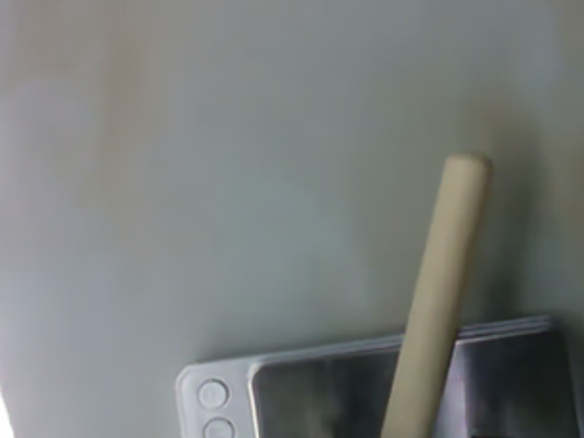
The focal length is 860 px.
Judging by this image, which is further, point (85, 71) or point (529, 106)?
point (85, 71)

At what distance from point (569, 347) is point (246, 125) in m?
0.125

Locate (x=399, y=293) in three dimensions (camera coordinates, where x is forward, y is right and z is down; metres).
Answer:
(0.278, 0.034, 0.024)

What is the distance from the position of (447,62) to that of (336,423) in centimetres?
11.9

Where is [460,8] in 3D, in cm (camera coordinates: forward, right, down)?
(27.0, 5.3, -6.7)

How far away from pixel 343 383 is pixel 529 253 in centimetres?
7.2

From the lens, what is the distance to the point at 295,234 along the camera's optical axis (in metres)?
0.283

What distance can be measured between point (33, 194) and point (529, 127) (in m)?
0.162

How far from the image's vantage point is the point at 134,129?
29.0cm

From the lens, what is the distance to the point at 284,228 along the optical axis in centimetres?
28.4

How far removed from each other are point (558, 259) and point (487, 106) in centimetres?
5.4

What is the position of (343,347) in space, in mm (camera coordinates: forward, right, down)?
(269, 16, 40)

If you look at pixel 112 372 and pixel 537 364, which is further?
pixel 112 372

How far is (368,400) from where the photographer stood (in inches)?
10.49

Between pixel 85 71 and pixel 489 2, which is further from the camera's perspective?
pixel 85 71

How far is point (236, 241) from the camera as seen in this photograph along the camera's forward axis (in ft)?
0.941

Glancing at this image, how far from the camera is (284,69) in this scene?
0.922ft

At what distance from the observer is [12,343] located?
301mm

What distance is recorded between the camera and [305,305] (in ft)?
0.931

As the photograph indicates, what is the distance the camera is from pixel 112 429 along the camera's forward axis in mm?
297

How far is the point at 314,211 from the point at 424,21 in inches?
2.76
